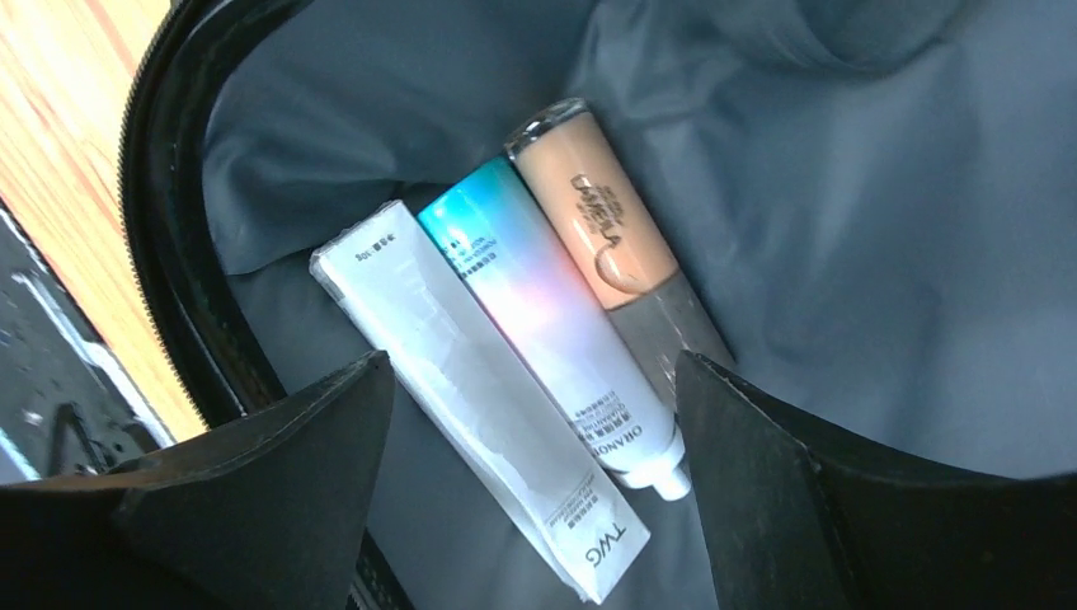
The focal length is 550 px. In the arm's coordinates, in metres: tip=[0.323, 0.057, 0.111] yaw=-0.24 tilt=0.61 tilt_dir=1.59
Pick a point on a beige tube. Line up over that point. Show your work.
Beige tube: pixel (597, 229)
Spot straight below the gripper: (541, 314)
Gap right in the image ≈ 0.020 m
Gap up in the image ≈ 0.029 m
Image right, in the arm's axes = (cos(yaw), sin(yaw)) = (cos(-0.24), sin(-0.24)) = (0.971, -0.238)
Image up, in the arm's axes = (-sin(yaw), cos(yaw)) = (0.238, 0.971)
Move = gap right × image right + gap up × image up = 0.020 × (0.971, -0.238) + 0.029 × (0.238, 0.971) = (0.026, 0.023) m
Target = tip + move = (0.323, 0.057) + (0.026, 0.023) = (0.349, 0.080) m
Distance to move = √(0.026² + 0.023²) = 0.035 m
Lined up to begin with (within 0.02 m)? 0.035 ≥ 0.02, so no
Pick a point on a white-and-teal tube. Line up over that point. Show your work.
White-and-teal tube: pixel (546, 343)
Spot straight below the gripper: (541, 314)
Gap right in the image ≈ 0.003 m
Gap up in the image ≈ -0.012 m
Image right, in the arm's axes = (cos(yaw), sin(yaw)) = (cos(-0.24), sin(-0.24)) = (0.971, -0.238)
Image up, in the arm's axes = (-sin(yaw), cos(yaw)) = (0.238, 0.971)
Move = gap right × image right + gap up × image up = 0.003 × (0.971, -0.238) + (-0.012) × (0.238, 0.971) = (0.000, -0.012) m
Target = tip + move = (0.323, 0.057) + (0.000, -0.012) = (0.323, 0.045) m
Distance to move = √(0.000² + (-0.012)²) = 0.012 m
Lined up to begin with (within 0.02 m)? 0.012 < 0.02, so yes
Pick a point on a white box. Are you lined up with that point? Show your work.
White box: pixel (470, 407)
Spot straight below the gripper: (541, 314)
Gap right in the image ≈ -0.022 m
Gap up in the image ≈ -0.029 m
Image right, in the arm's axes = (cos(yaw), sin(yaw)) = (cos(-0.24), sin(-0.24)) = (0.971, -0.238)
Image up, in the arm's axes = (-sin(yaw), cos(yaw)) = (0.238, 0.971)
Move = gap right × image right + gap up × image up = -0.022 × (0.971, -0.238) + (-0.029) × (0.238, 0.971) = (-0.028, -0.023) m
Target = tip + move = (0.323, 0.057) + (-0.028, -0.023) = (0.295, 0.034) m
Distance to move = √((-0.028)² + (-0.023)²) = 0.036 m
Lined up (within 0.02 m)? 0.036 ≥ 0.02, so no
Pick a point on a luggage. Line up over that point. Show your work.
Luggage: pixel (813, 229)
Spot straight below the gripper: (541, 314)
Gap right in the image ≈ 0.094 m
Gap up in the image ≈ 0.028 m
Image right, in the arm's axes = (cos(yaw), sin(yaw)) = (cos(-0.24), sin(-0.24)) = (0.971, -0.238)
Image up, in the arm's axes = (-sin(yaw), cos(yaw)) = (0.238, 0.971)
Move = gap right × image right + gap up × image up = 0.094 × (0.971, -0.238) + 0.028 × (0.238, 0.971) = (0.098, 0.005) m
Target = tip + move = (0.323, 0.057) + (0.098, 0.005) = (0.421, 0.062) m
Distance to move = √(0.098² + 0.005²) = 0.098 m
Lined up to begin with (within 0.02 m)? 0.098 ≥ 0.02, so no
